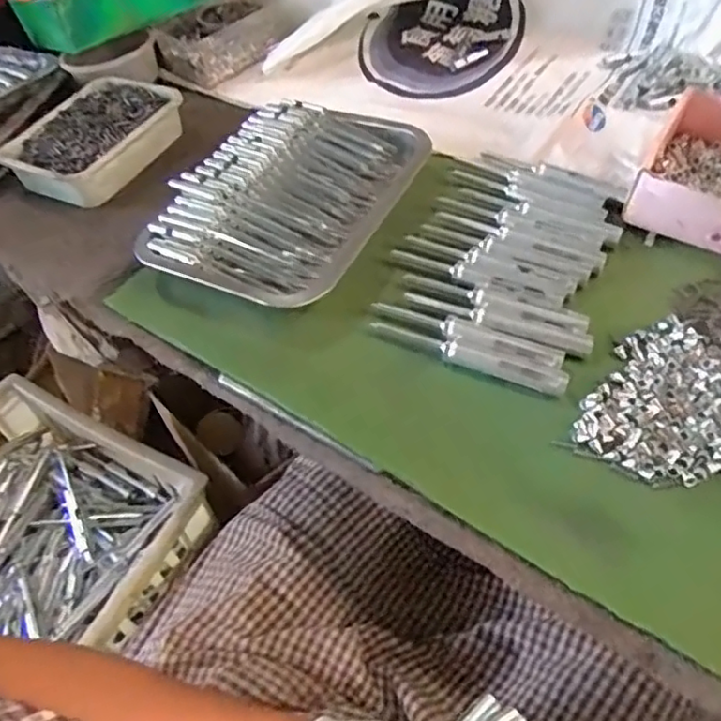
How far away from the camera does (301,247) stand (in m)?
0.527

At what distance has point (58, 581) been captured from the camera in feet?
2.415

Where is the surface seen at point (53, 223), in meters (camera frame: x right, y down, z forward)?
(-0.299, -0.134, 0.598)

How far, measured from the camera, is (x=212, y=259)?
509 millimetres

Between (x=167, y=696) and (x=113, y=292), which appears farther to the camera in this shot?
(x=113, y=292)

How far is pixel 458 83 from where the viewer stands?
0.694 meters

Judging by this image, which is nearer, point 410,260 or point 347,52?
point 410,260

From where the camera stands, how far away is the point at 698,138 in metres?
0.556

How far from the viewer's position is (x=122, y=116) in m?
0.649

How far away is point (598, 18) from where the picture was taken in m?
0.721

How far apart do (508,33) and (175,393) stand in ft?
2.185

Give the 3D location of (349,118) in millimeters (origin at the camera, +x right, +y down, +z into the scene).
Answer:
(-11, -237, 603)

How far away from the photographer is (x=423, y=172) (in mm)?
554

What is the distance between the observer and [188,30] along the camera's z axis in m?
0.853

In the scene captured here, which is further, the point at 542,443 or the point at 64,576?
the point at 64,576

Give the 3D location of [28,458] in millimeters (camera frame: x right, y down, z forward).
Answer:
(-450, 133, 837)

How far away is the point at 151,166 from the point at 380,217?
0.962 feet

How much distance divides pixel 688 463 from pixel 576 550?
0.301ft

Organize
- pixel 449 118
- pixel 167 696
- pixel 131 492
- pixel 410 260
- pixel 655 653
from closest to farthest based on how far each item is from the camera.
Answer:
1. pixel 655 653
2. pixel 167 696
3. pixel 410 260
4. pixel 449 118
5. pixel 131 492

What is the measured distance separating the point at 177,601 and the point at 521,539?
12.61 inches

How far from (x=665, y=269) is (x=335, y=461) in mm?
306

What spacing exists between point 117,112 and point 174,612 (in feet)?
1.663

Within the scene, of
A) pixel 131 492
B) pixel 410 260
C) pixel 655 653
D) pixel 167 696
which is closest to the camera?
pixel 655 653
